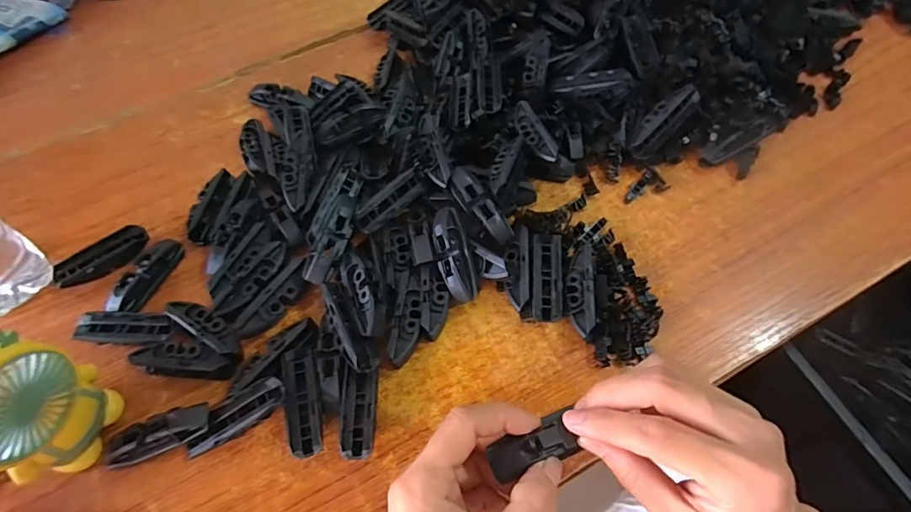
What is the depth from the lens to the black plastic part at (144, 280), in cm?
37.4
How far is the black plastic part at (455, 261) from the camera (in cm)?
34.8
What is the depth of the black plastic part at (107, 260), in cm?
38.8
